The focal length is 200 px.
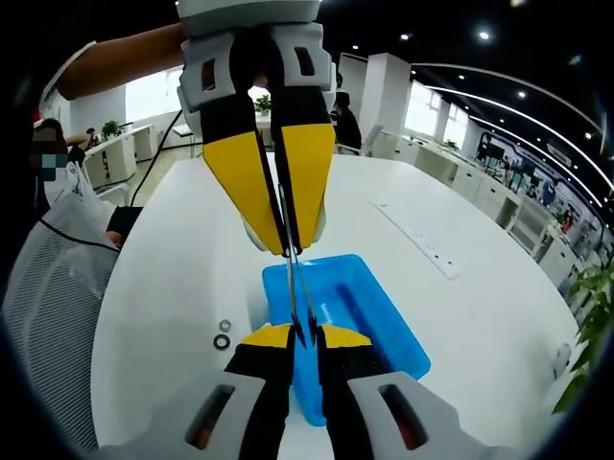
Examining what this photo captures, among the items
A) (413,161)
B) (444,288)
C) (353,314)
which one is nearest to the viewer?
(353,314)

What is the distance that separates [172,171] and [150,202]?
23.5 cm

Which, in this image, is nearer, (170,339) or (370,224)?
(170,339)

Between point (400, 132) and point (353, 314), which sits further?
point (400, 132)

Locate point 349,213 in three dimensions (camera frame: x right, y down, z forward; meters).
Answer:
(0.091, -0.047, 0.446)

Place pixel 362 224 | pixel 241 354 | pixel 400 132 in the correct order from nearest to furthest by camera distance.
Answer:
pixel 241 354
pixel 362 224
pixel 400 132

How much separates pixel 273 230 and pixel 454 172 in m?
3.381

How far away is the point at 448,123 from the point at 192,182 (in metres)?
6.680

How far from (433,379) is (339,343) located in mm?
197

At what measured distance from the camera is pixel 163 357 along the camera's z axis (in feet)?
0.484

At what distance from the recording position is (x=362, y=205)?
1.588ft

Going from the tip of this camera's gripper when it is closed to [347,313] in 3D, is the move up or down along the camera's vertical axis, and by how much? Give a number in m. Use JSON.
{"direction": "down", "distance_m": 0.036}

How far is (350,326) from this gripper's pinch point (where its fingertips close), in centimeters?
11.6

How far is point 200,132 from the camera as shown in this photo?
0.225 ft

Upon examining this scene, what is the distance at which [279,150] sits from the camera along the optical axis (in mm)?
71

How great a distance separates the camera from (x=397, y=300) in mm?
262

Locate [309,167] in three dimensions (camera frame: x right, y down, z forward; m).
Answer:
(0.000, -0.024, 0.070)

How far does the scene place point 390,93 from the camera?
127.42 inches

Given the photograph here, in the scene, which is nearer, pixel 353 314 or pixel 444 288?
pixel 353 314

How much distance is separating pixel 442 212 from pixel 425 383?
536 millimetres

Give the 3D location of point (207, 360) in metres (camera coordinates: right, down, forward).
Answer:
(-0.105, 0.131, 0.162)

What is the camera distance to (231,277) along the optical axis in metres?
0.261

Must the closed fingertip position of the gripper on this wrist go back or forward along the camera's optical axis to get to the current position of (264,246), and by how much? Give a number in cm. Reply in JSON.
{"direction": "back", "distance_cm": 5.3}

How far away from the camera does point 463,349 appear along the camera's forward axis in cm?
18.9

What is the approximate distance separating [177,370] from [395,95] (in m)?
4.832

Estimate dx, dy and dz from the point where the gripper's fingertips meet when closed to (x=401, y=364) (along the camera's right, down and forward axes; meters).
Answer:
(0.092, 0.074, 0.038)

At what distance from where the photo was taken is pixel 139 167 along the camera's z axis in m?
2.653
